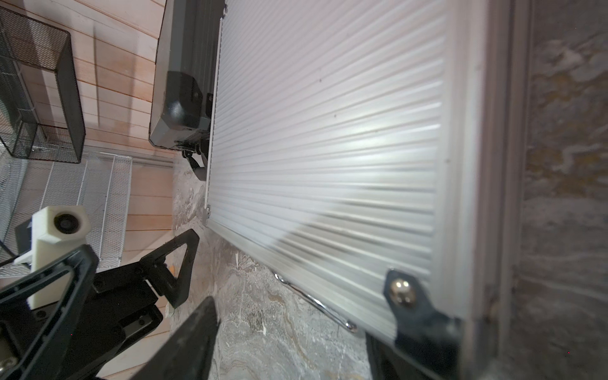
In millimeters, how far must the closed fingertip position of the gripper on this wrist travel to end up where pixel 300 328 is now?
105

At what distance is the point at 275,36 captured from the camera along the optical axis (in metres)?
0.119

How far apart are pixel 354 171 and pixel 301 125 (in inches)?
1.40

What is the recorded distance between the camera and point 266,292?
0.231 m

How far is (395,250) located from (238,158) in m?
0.122

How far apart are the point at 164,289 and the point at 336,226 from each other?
0.232 meters

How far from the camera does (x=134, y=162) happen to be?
792 millimetres

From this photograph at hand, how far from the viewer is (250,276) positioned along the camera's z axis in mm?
263

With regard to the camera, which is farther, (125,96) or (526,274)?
(125,96)

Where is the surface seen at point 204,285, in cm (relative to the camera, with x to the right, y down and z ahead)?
(-16.7, 17.4, 40.5)

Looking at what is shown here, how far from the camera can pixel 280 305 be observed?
208mm

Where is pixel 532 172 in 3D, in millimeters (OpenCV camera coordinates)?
(92, -6, 82)

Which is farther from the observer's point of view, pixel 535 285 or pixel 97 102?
pixel 97 102

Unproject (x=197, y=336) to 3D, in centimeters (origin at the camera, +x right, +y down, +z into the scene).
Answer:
(-3.4, 4.9, 7.5)

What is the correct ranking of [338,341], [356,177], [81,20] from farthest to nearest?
[81,20] → [338,341] → [356,177]

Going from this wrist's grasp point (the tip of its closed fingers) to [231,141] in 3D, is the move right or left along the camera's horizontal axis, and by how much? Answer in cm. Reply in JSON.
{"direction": "left", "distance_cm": 5.0}

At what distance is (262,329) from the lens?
230 millimetres

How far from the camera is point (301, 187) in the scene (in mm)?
92

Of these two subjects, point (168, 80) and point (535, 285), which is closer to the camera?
point (535, 285)

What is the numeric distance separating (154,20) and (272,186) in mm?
587

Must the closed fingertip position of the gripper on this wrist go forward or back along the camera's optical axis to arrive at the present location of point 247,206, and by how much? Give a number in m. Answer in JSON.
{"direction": "forward", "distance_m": 0.042}

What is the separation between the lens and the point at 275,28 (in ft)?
0.393

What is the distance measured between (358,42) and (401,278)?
7.1 cm

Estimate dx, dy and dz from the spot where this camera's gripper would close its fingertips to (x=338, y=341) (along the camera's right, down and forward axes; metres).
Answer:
(0.032, 0.049, 0.053)

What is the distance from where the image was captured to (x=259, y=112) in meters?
0.130

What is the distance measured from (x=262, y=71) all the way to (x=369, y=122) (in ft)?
0.291

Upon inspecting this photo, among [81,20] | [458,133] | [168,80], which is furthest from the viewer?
[81,20]
